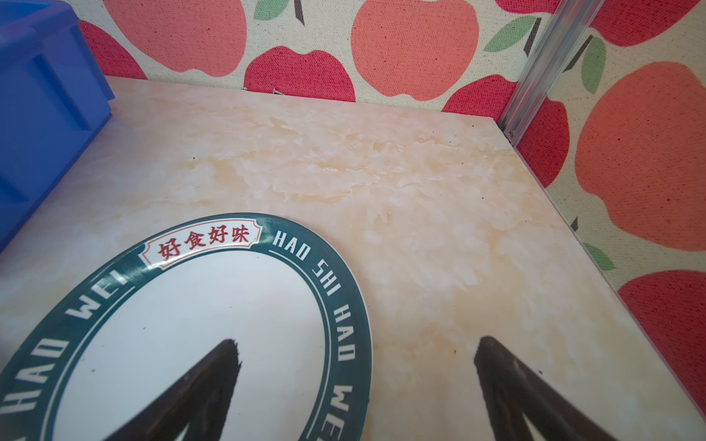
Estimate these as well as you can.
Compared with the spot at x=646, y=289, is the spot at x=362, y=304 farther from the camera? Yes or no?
No
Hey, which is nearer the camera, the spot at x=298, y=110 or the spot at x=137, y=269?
spot at x=137, y=269
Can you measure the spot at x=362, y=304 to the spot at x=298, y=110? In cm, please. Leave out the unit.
28
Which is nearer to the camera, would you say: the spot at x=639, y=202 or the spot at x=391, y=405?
spot at x=391, y=405
